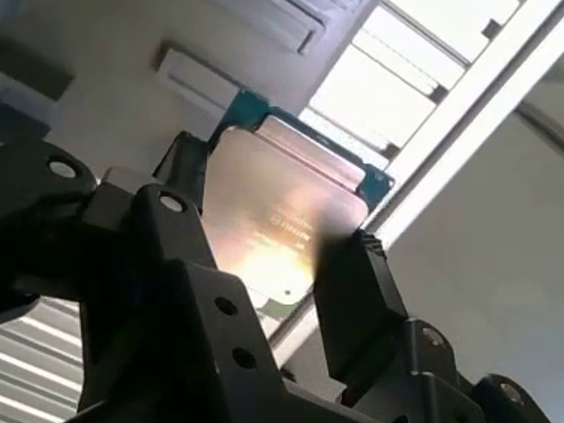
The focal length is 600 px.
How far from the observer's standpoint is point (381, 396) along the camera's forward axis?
107 millimetres

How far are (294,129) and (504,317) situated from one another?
149.7 cm

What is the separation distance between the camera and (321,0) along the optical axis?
287 mm

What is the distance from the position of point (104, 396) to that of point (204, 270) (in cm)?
2.4

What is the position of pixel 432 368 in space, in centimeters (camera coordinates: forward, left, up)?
(10.7, -2.7, -2.8)

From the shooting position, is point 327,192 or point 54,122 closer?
point 327,192

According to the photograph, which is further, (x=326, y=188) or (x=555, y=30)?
(x=555, y=30)

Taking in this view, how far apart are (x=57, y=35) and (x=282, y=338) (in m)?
0.232

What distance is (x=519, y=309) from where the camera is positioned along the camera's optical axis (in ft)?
4.887

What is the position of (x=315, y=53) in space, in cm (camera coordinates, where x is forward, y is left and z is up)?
(29.7, -1.7, 7.8)

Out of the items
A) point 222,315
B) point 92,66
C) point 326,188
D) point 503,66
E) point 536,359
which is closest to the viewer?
point 222,315

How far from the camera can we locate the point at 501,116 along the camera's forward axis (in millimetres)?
329

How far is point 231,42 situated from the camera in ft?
0.960

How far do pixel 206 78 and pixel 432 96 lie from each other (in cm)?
12.2

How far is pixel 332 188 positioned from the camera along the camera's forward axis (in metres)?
0.144

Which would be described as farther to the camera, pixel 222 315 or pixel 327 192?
pixel 327 192

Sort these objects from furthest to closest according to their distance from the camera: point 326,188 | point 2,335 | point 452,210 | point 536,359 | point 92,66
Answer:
point 536,359 → point 452,210 → point 2,335 → point 92,66 → point 326,188

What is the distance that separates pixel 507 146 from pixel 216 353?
1.281m

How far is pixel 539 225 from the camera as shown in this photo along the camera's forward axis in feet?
4.466

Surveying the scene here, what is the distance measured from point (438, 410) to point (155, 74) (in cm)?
24.5

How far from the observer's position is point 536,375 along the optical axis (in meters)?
1.617

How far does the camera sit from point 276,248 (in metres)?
0.151

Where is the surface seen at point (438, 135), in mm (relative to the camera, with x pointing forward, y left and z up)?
(335, -87, 42)
